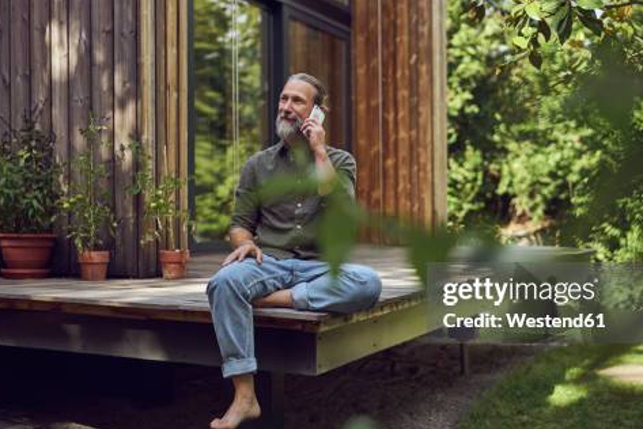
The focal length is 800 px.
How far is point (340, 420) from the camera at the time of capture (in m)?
3.81

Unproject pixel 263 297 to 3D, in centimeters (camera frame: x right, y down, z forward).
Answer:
(-20, 28, 269)

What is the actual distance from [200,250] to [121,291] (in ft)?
8.31

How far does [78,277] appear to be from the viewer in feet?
13.6

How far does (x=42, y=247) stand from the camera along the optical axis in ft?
13.7

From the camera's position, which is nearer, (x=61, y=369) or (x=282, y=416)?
(x=282, y=416)

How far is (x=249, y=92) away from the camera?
21.8ft

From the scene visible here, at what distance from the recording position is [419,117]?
23.8 ft

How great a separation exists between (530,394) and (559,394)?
0.50 ft

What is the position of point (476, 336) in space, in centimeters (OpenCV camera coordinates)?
(98, 77, 502)

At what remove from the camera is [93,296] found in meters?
3.12

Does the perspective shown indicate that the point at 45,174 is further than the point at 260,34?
No

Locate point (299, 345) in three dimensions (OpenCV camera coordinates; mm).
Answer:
(-71, 431, 2626)

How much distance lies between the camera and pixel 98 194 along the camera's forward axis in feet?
13.5

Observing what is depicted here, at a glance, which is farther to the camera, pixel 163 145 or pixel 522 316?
pixel 163 145

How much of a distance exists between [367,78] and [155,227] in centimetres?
394

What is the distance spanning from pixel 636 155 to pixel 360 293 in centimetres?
220

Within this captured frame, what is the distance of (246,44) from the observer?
657 centimetres

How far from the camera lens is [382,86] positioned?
7481 millimetres

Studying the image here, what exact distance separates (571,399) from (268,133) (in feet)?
11.1

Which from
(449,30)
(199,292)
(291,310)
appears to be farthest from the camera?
(449,30)

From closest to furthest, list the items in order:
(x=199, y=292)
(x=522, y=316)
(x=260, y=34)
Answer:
(x=522, y=316) < (x=199, y=292) < (x=260, y=34)

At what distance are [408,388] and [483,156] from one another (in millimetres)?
4535
